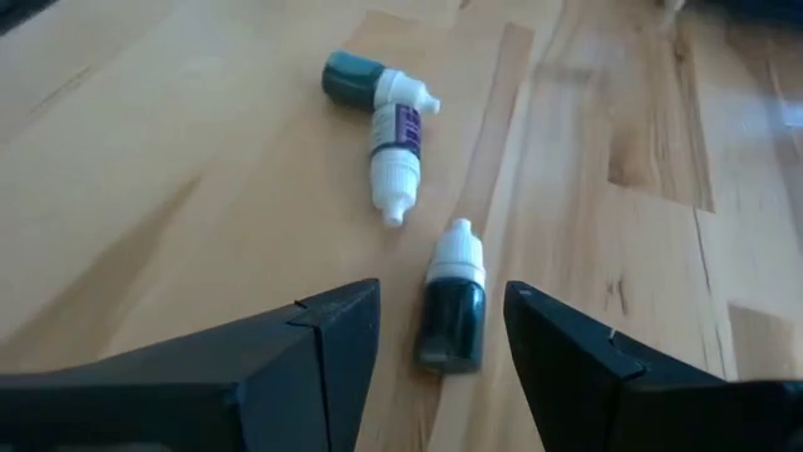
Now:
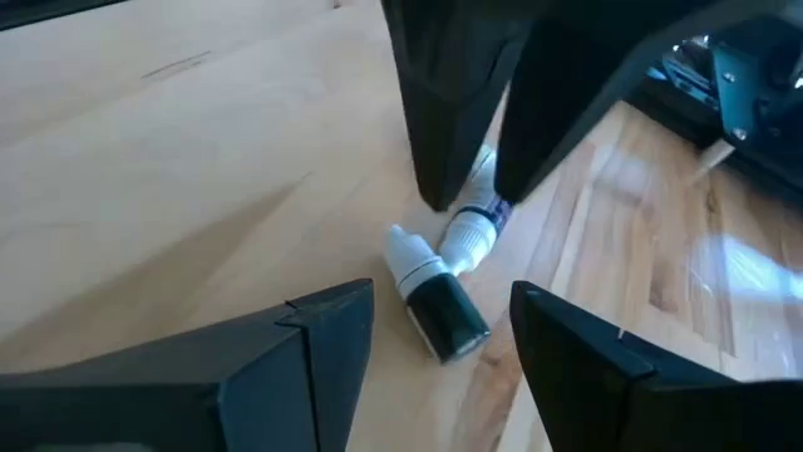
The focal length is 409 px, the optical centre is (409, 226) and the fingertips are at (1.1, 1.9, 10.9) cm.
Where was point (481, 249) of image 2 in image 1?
[412, 182]
